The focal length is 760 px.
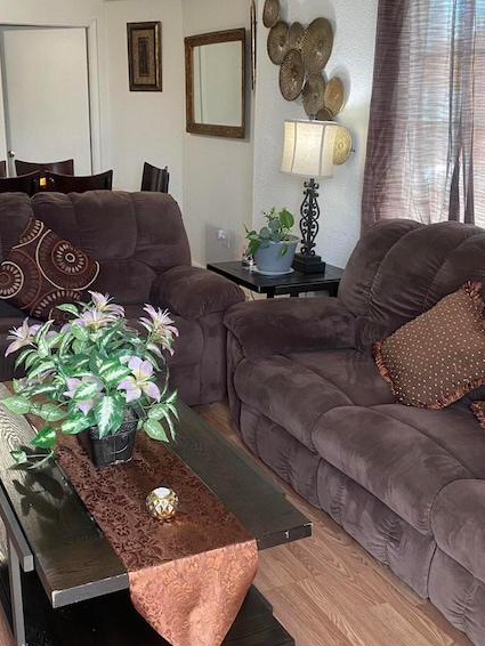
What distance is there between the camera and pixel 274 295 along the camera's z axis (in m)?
3.62

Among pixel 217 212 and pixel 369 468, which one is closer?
pixel 369 468

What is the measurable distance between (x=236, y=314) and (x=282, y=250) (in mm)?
649

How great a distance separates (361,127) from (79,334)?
93.7 inches

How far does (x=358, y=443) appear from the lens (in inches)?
90.9

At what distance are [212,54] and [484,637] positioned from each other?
15.7 ft

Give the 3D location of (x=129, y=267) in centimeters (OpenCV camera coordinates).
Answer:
(-56, -27, 377)

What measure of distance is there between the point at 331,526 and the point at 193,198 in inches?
168

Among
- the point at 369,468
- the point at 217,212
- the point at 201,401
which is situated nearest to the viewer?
the point at 369,468

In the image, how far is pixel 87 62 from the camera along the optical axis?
21.8ft

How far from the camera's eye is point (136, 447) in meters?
2.11

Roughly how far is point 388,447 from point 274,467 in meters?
0.75

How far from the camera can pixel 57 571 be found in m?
1.58

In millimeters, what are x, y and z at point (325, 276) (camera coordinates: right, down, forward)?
(407, -225, 3787)

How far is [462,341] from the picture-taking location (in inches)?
101

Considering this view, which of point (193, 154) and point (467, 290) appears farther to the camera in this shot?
point (193, 154)

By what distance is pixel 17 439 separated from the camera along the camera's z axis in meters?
2.15

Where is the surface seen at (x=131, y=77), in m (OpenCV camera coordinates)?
(-0.95, -2.10, 6.58)

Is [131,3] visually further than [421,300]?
Yes

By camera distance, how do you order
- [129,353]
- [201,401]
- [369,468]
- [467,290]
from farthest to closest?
[201,401]
[467,290]
[369,468]
[129,353]

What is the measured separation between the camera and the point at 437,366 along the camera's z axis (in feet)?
8.49

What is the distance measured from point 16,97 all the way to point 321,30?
3.50 m

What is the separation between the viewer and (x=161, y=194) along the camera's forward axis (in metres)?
3.99
